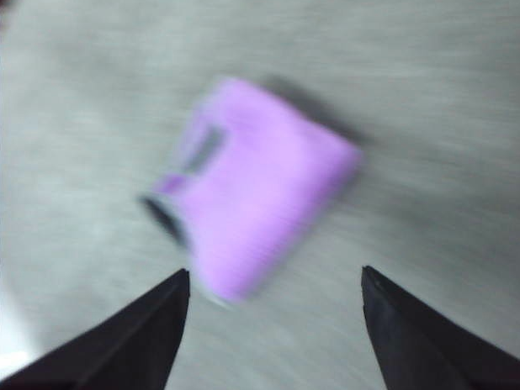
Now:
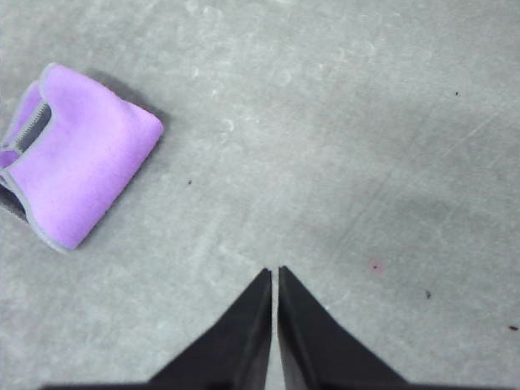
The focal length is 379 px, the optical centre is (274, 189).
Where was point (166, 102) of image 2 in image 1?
[358, 116]
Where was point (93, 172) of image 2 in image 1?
[267, 214]
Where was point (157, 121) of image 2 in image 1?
[350, 149]
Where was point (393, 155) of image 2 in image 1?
out of view
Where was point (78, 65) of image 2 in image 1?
[253, 71]
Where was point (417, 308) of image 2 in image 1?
out of view
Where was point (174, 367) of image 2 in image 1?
on the gripper
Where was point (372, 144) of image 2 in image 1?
out of view
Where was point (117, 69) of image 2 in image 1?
[297, 73]
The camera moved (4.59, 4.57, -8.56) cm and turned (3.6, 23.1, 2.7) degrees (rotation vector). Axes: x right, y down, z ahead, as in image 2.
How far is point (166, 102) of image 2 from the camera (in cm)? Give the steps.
Match in image 1: (358, 116)
Lens distortion: small
Without the rotation = (358, 116) rotated by (-3.6, -23.1, -2.7) degrees = (200, 141)
Shift in y = 141 - 102 = 39 px
Pixels from centre = 141 - 189 = -48 px
Depth = (focal length × move down - pixels from centre × move ahead) / shift = (379 × 4.57 - (-48) × (-8.56)) / 39 = (1732.03 - 410.88) / 39 = 1321.15 / 39 = 33.9 cm
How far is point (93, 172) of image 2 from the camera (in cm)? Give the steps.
Match in image 1: (267, 214)
Lens distortion: small
Without the rotation = (267, 214) rotated by (-3.6, -23.1, -2.7) degrees = (105, 246)
Shift in y = 246 - 172 = 74 px
Pixels from centre = 246 - 189 = 57 px
Depth = (focal length × move down - pixels from centre × move ahead) / shift = (379 × 4.57 - 57 × (-8.56)) / 74 = (1732.03 - (-487.92)) / 74 = 2219.95 / 74 = 30.0 cm
